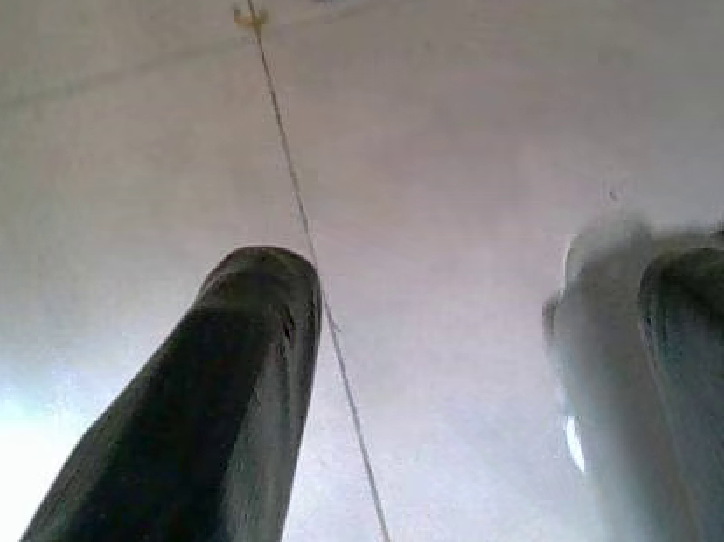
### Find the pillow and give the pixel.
I can't spot any pillow.

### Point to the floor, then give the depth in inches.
570,90, 20 inches

